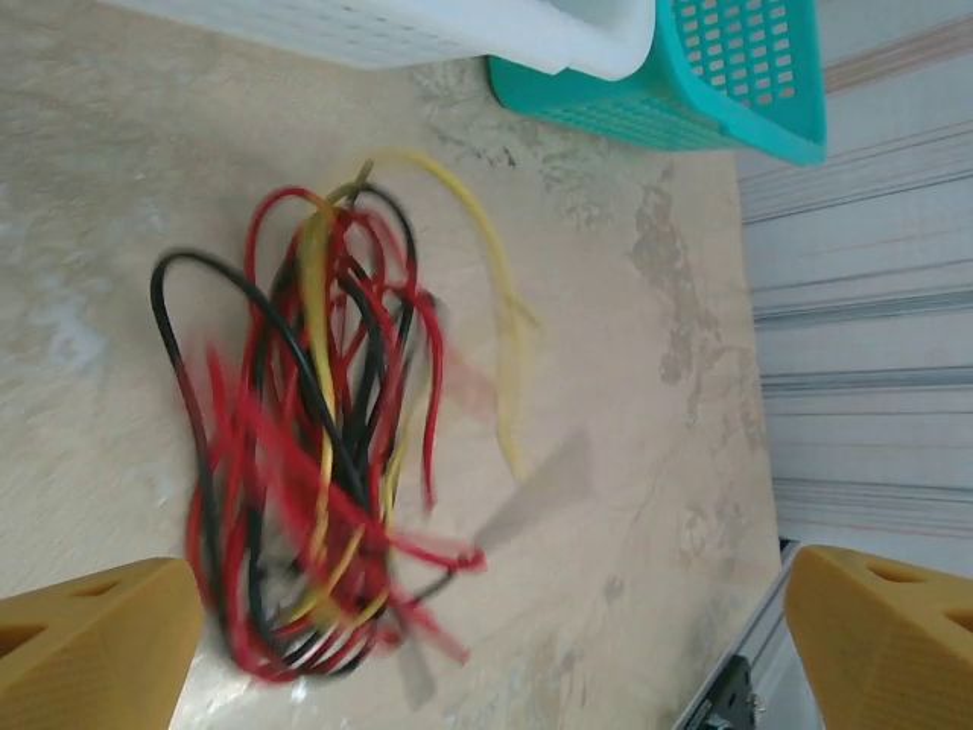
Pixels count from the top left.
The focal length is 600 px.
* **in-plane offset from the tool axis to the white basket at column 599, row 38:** right: 32 mm; up: 81 mm
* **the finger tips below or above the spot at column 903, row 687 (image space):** above
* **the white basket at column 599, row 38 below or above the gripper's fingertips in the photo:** above
